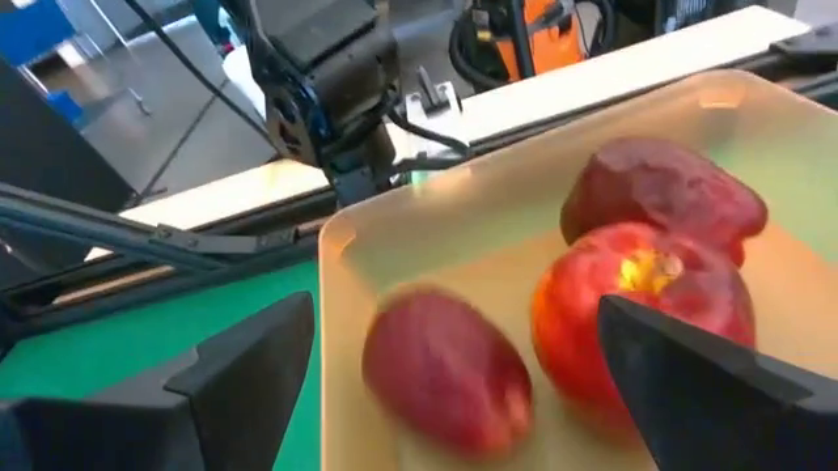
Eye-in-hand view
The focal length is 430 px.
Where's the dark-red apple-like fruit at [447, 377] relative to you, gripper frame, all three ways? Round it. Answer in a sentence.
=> The dark-red apple-like fruit at [447, 377] is 0 cm left, 4 cm down and 3 cm forward.
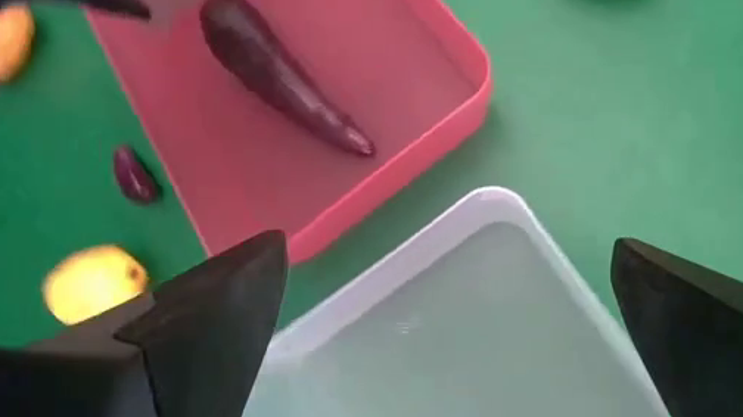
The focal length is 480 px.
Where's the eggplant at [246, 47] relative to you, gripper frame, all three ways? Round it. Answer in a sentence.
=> The eggplant at [246, 47] is 12 cm left, 2 cm up and 23 cm forward.
